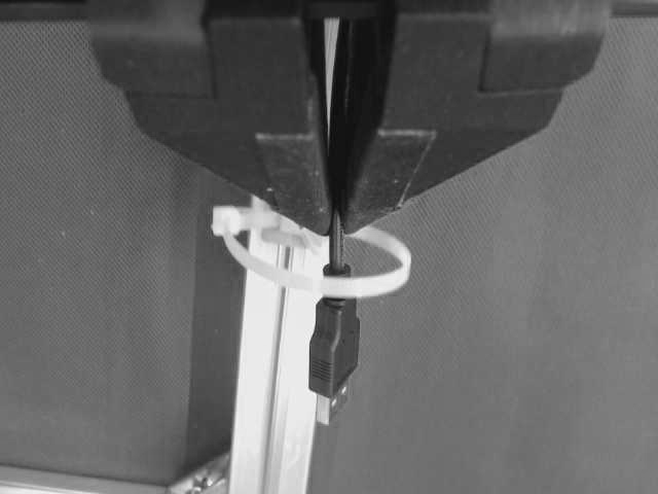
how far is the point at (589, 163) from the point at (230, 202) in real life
Approximately 4.9 in.
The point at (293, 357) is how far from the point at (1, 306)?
Roughly 4.7 in in a straight line.
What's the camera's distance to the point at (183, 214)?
That's 9.5 in.
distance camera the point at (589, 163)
Around 8.9 in.
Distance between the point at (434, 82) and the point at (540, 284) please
roughly 7.4 in
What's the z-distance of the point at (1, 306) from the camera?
Somewhere near 10.2 in.
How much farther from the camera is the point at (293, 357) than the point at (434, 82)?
My estimate is 6.2 in.
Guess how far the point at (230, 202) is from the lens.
Approximately 9.4 in.
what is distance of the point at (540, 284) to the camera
It's 9.7 in away.
